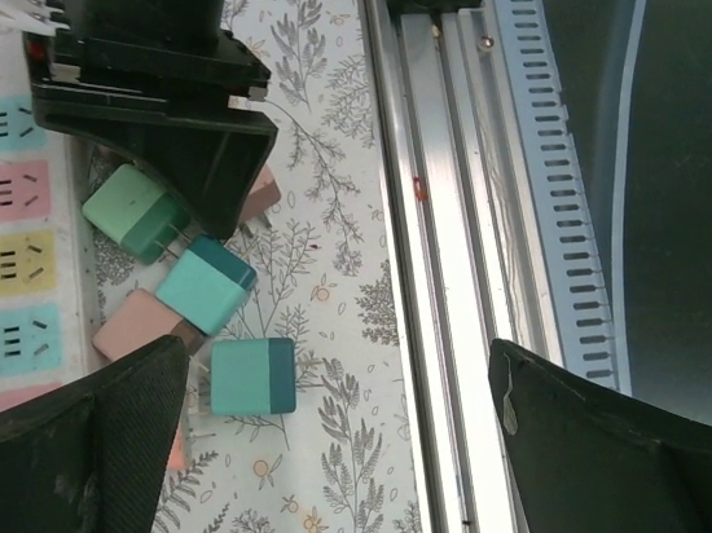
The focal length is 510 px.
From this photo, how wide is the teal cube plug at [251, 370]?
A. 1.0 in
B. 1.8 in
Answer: B. 1.8 in
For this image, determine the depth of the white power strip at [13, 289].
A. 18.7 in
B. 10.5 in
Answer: B. 10.5 in
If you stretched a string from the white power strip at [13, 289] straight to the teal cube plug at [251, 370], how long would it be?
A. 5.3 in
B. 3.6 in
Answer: A. 5.3 in
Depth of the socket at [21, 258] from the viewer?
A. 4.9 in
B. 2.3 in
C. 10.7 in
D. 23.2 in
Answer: C. 10.7 in
